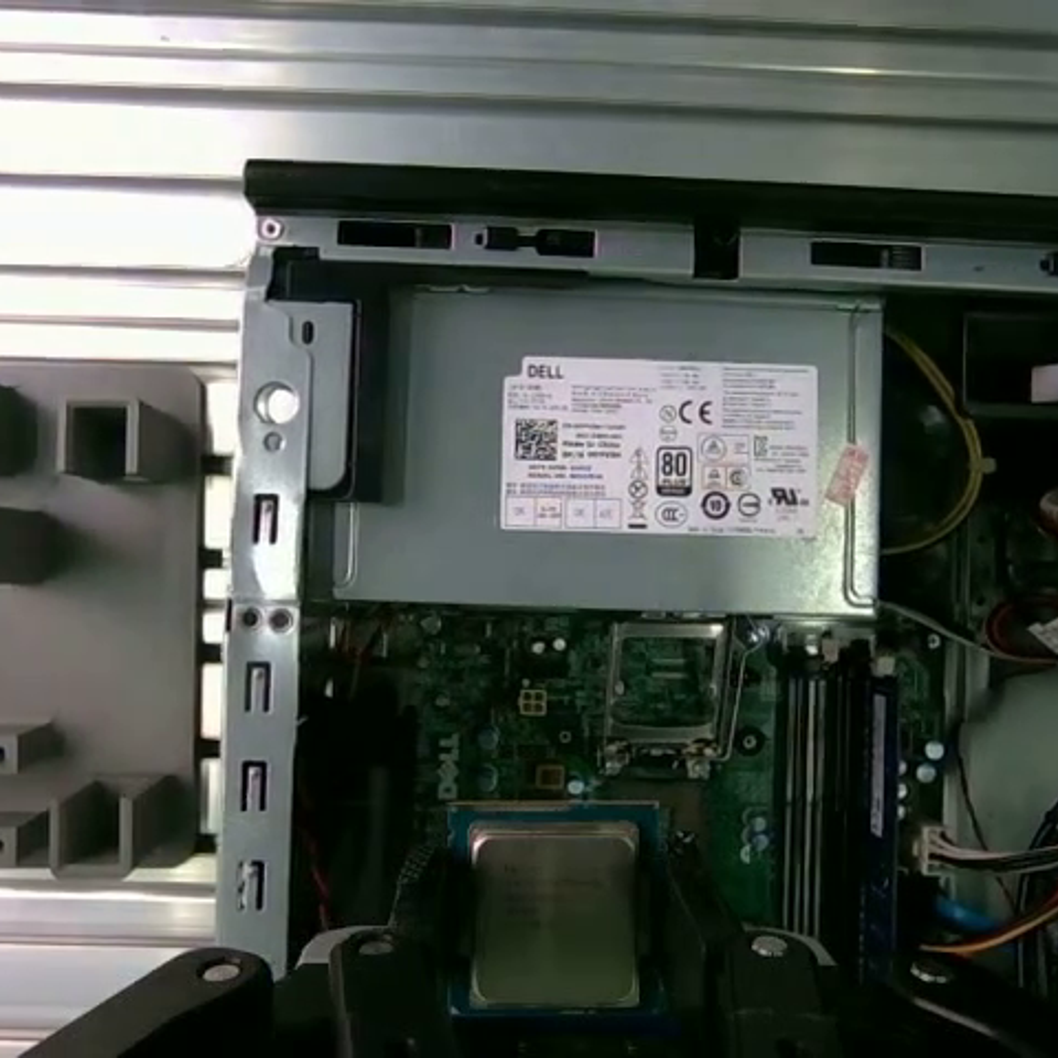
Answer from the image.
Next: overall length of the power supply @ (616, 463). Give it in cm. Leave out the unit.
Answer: 12.2
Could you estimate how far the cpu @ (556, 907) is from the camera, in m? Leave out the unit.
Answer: 0.150
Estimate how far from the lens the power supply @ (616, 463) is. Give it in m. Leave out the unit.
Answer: 0.213
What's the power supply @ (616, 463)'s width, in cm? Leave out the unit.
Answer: 7.9
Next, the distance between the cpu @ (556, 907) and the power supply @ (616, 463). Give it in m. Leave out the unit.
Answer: 0.105
